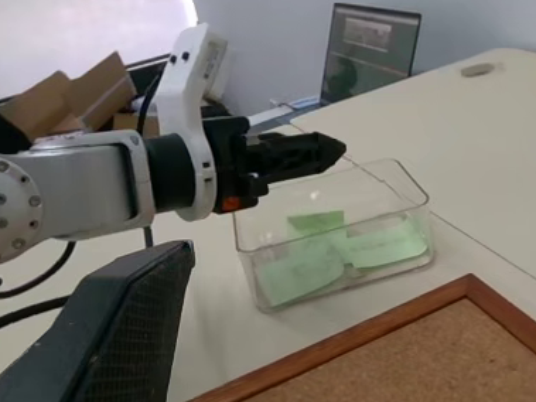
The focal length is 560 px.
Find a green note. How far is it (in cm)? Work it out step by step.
Location: (400, 242)
Opposite edges: (345, 258), (420, 234)
Span in pixels = √((420 − 345)² + (258 − 234)²) = 79 px
Real span ≈ 6.4 cm
Depth = focal length × real span ÷ span in pixels = 560 × 6.4 ÷ 79 = 45.4 cm
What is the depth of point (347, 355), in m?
0.346
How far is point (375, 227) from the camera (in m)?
0.435
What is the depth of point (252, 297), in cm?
43.0
